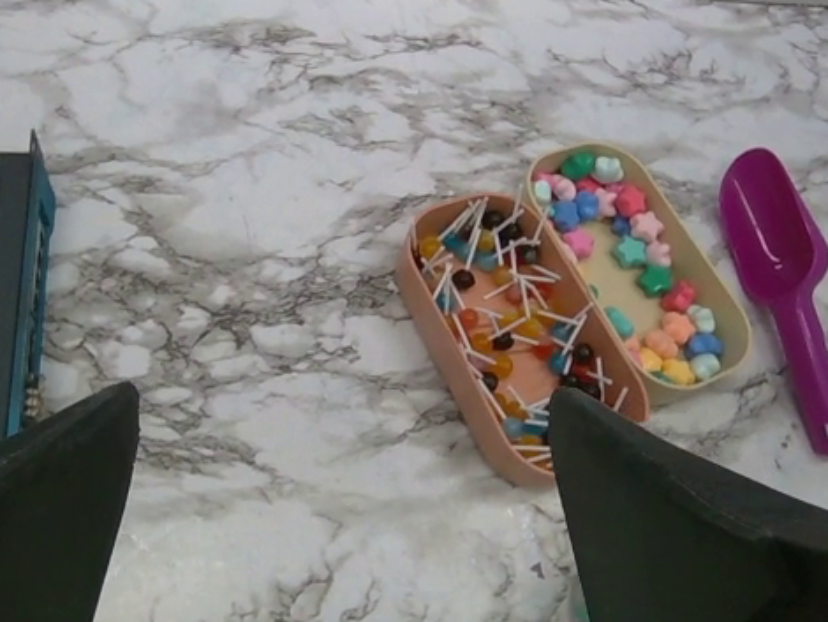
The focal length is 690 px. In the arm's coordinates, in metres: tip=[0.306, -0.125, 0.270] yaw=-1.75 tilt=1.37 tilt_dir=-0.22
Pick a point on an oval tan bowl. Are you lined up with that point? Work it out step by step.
Oval tan bowl: pixel (527, 466)
Spot straight below the gripper: (266, 575)
Error right in the picture: about 0.137 m
Error up in the picture: about 0.056 m
Picture right, in the arm's axes = (cos(yaw), sin(yaw)) = (cos(-1.75), sin(-1.75)) = (-0.178, -0.984)
Picture up, in the arm's axes = (-sin(yaw), cos(yaw)) = (0.984, -0.178)
Move = error right * picture right + error up * picture up = 0.137 * (-0.178, -0.984) + 0.056 * (0.984, -0.178) = (0.031, -0.145) m
New position = tip + move = (0.306, -0.125) + (0.031, -0.145) = (0.337, -0.270) m
Length of the move = sqrt(0.031^2 + (-0.145)^2) = 0.148 m
Lined up (within 0.02 m)? 0.148 >= 0.02, so no
